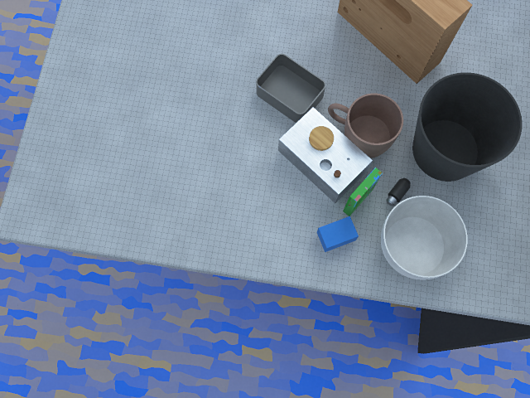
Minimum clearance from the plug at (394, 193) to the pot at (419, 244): 1.9cm
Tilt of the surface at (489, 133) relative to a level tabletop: 81°
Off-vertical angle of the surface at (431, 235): 90°
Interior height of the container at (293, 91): 4.1cm
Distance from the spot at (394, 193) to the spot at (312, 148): 16.9cm
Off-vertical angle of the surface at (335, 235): 90°
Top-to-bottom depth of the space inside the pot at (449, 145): 14.0cm
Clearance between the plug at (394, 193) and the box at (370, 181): 2.7cm
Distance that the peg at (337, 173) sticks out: 0.9cm
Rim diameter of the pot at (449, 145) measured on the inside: 16.3cm
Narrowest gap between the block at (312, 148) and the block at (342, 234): 3.8cm
